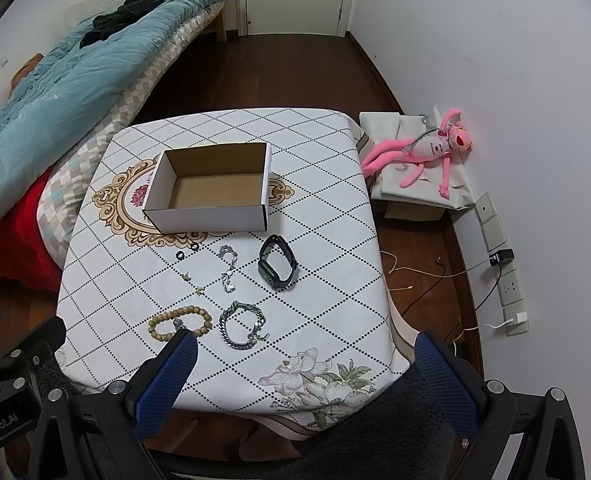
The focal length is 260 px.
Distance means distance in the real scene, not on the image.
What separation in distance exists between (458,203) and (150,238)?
885mm

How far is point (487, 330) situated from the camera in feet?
2.09

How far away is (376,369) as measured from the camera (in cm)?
30.6

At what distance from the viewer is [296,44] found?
65.19 inches

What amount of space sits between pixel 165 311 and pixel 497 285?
85.1cm

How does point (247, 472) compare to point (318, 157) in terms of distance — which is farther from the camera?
point (318, 157)

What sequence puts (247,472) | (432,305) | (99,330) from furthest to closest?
(432,305)
(99,330)
(247,472)

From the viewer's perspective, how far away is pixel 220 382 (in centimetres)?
29.4

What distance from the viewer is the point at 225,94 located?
1.27 m

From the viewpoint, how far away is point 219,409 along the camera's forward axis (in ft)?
0.92

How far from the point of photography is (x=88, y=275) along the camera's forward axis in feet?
1.13

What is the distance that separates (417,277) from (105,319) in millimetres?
899

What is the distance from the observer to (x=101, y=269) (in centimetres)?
35.1

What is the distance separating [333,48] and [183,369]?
226.2cm

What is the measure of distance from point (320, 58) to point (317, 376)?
195.3 cm

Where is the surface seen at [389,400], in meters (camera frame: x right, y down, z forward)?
(0.128, 0.218, 0.289)

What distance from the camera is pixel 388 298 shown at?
0.38 m

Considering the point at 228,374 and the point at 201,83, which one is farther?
the point at 201,83

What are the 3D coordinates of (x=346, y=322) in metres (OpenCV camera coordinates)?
(0.069, 0.113, 0.337)

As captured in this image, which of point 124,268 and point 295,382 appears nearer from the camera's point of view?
point 295,382

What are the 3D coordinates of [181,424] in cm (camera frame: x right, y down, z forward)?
(-35.9, 55.5, 58.8)

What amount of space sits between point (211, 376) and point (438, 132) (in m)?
0.94

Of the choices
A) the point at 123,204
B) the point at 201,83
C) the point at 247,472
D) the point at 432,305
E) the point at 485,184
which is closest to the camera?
the point at 247,472
